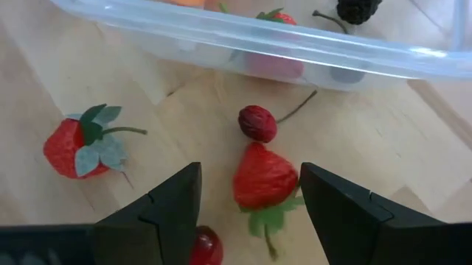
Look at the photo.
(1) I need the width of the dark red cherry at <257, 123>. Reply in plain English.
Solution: I'd estimate 23 mm.
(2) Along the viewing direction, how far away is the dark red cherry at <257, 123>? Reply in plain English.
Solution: The dark red cherry at <257, 123> sits about 123 mm away.
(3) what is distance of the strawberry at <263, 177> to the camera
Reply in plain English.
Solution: Maybe 112 mm.
